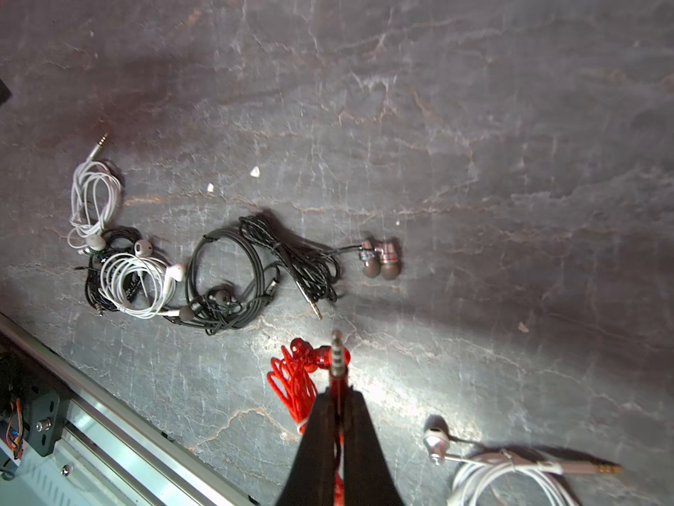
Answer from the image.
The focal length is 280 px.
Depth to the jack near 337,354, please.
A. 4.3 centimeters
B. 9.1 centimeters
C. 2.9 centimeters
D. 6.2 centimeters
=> B
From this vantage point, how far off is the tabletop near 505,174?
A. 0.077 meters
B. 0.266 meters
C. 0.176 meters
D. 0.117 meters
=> C
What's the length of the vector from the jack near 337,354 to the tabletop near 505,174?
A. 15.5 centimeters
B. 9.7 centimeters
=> A
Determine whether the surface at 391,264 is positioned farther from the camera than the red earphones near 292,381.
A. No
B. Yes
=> B
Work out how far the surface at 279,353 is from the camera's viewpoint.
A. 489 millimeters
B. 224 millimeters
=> B
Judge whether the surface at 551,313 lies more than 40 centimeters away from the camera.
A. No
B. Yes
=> A
